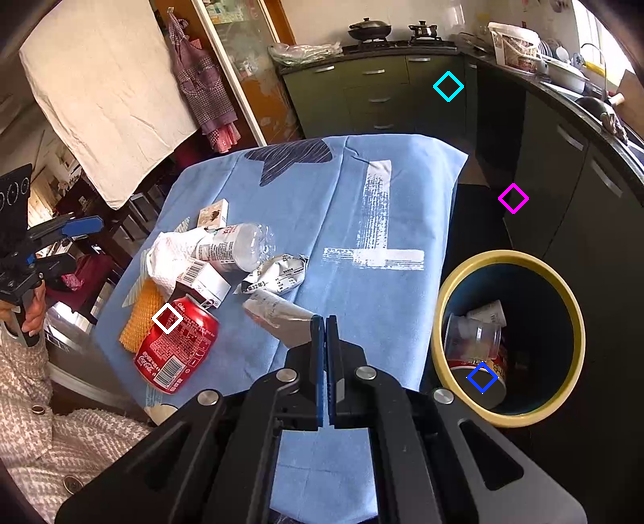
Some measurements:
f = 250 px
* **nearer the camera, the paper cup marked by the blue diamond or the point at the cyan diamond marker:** the paper cup marked by the blue diamond
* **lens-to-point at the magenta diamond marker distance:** 809 mm
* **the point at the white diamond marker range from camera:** 235 mm
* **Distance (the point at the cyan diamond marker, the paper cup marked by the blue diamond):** 1737 mm
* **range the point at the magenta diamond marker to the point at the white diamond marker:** 1228 mm
